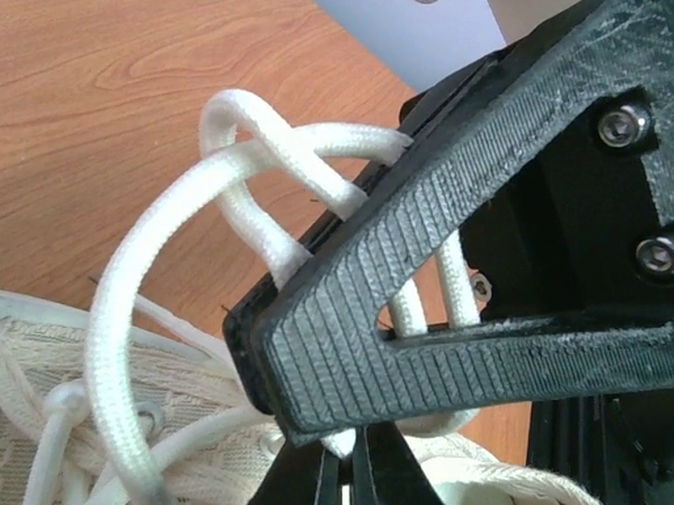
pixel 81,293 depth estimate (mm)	202
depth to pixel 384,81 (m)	0.505
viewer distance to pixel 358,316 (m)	0.063
